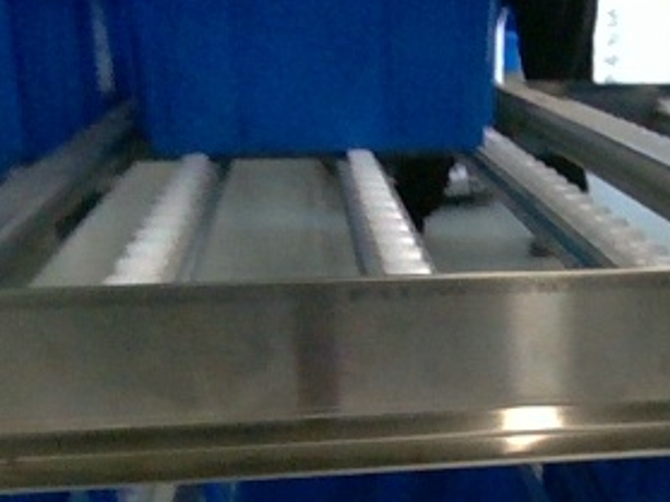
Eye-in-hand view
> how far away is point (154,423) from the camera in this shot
43.5 cm
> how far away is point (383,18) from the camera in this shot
89.1 cm
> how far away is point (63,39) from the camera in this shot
90.5 cm
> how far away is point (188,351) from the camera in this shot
42.4 cm
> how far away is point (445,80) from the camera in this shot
91.3 cm
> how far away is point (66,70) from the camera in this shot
90.8 cm
